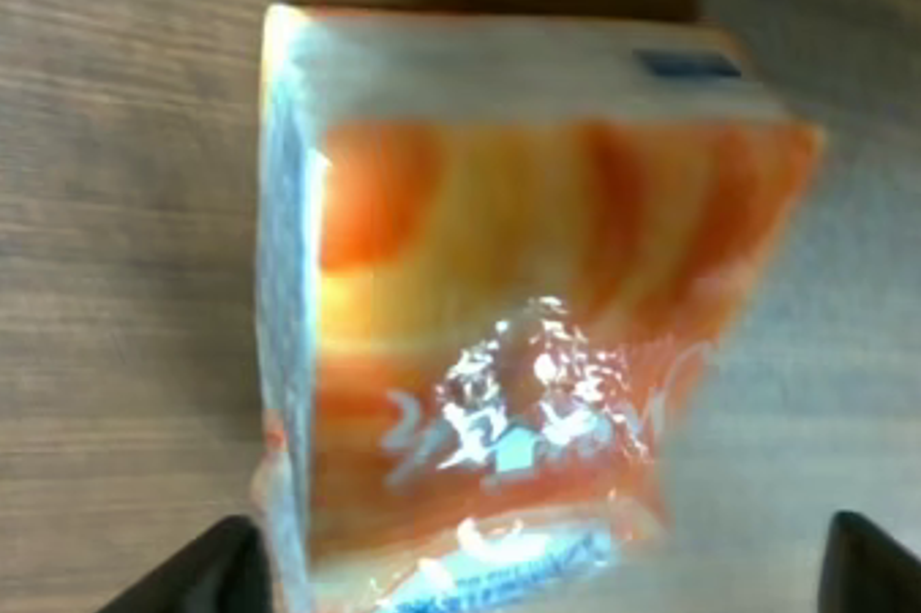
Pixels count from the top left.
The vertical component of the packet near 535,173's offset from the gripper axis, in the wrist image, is 0.05 meters up.
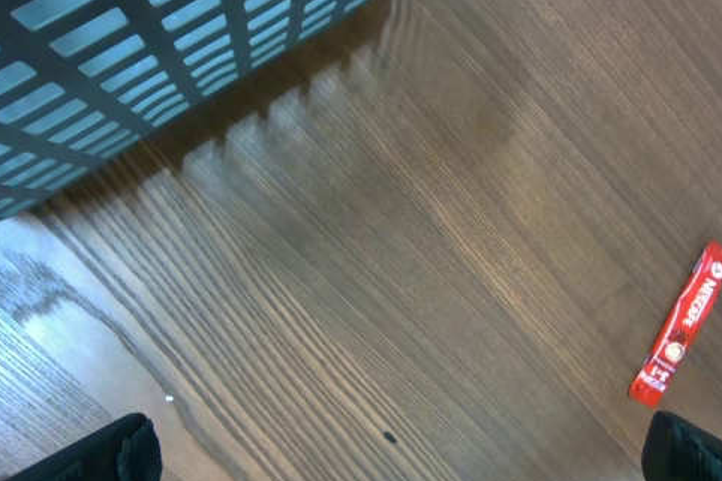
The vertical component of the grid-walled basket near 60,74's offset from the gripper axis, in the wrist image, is 0.06 meters up.
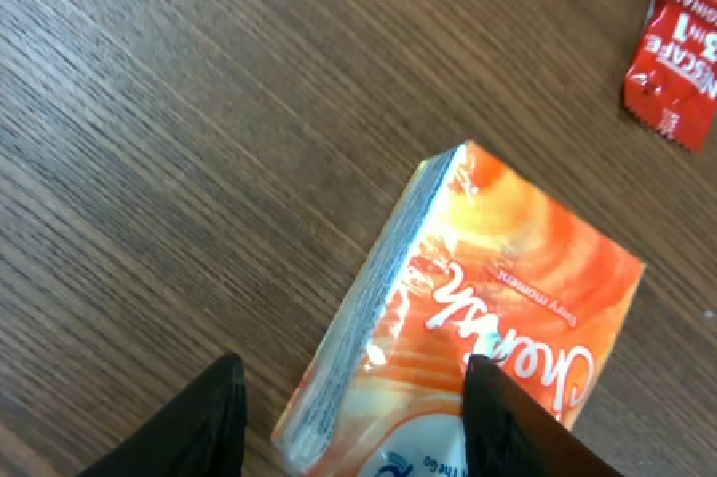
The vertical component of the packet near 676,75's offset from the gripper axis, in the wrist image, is 0.04 meters up.
